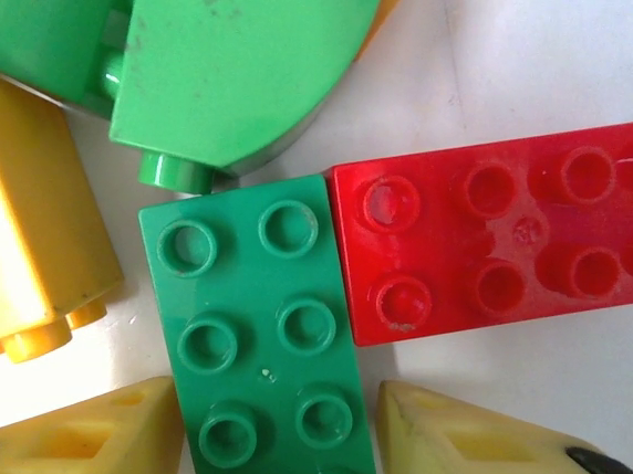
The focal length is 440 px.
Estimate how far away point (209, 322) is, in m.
0.069
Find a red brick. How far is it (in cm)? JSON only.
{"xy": [478, 246], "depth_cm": 7.2}
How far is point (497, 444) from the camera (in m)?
0.071
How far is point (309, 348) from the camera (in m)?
0.072
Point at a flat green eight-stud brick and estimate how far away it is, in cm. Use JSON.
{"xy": [258, 346], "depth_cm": 7.3}
